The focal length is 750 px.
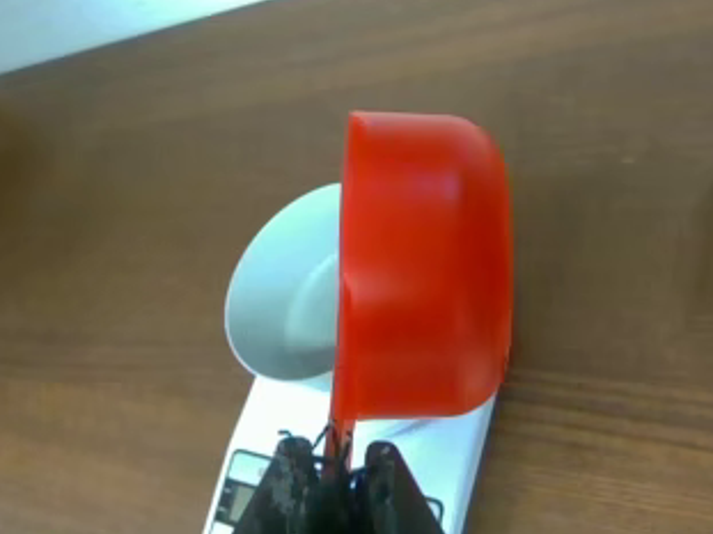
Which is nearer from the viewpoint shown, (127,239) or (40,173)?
(127,239)

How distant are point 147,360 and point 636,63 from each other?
0.41 metres

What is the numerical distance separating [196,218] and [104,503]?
9.12 inches

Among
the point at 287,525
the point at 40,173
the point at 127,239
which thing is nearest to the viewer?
the point at 287,525

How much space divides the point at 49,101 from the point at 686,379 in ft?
2.63

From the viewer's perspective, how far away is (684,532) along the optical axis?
33.1 cm

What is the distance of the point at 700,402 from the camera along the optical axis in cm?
35.4

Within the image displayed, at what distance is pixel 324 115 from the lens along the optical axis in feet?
2.00

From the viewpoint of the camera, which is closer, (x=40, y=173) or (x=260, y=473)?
(x=260, y=473)

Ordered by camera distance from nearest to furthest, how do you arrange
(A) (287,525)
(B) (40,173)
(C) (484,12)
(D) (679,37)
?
(A) (287,525) < (D) (679,37) < (C) (484,12) < (B) (40,173)

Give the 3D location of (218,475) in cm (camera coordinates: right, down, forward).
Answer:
(-8.6, 13.0, 47.7)

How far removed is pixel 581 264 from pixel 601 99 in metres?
0.12

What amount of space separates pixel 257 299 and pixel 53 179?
0.46m

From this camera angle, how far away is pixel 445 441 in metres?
0.39

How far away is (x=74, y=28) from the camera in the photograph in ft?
2.94

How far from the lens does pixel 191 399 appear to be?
0.52 metres

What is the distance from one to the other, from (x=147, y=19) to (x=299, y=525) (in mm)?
865

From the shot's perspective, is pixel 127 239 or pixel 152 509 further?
pixel 127 239

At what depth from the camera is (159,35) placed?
841 mm

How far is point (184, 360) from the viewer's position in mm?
547

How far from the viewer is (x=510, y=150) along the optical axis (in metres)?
0.49

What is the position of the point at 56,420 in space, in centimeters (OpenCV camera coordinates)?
(-23.4, 11.9, 58.7)

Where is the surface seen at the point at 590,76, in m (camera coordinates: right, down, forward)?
(0.155, -0.127, 0.486)
